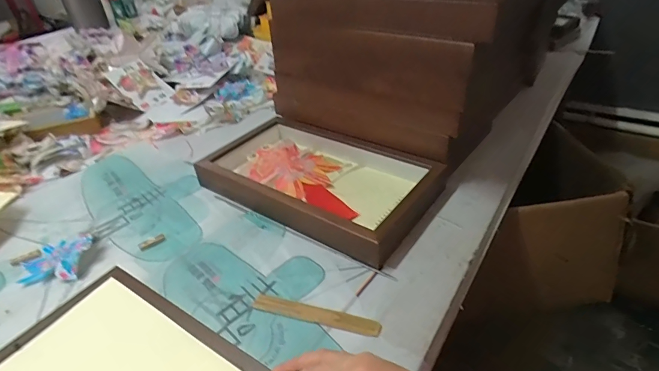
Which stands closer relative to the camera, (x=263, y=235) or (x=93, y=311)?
(x=93, y=311)

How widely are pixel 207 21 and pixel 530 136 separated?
0.993 meters

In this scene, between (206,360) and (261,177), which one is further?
(261,177)

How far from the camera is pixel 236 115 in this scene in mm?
868

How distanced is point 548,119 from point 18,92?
4.362 feet

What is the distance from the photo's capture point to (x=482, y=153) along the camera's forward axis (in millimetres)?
709

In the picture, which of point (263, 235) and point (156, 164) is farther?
point (156, 164)

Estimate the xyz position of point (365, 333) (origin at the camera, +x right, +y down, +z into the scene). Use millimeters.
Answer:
(38, 157, 424)

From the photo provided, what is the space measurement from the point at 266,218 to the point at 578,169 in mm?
588

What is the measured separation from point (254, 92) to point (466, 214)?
627 mm

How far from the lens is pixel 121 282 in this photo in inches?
17.64

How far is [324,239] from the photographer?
0.533m

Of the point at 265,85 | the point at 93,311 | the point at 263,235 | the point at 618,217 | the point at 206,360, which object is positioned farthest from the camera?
the point at 265,85

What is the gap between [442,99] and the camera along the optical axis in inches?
20.84

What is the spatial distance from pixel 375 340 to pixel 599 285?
53.4 centimetres

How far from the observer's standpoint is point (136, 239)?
57.0cm

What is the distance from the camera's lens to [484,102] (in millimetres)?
641

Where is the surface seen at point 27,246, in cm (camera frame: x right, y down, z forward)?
(-43.9, 8.8, 57.8)

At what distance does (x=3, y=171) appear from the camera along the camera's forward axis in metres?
0.714

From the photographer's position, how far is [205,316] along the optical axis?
0.454m

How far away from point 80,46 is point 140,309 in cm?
105.6

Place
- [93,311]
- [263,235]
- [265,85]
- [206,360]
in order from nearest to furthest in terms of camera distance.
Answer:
[206,360] → [93,311] → [263,235] → [265,85]

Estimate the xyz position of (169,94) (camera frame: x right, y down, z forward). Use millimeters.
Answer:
(-410, -233, 1022)
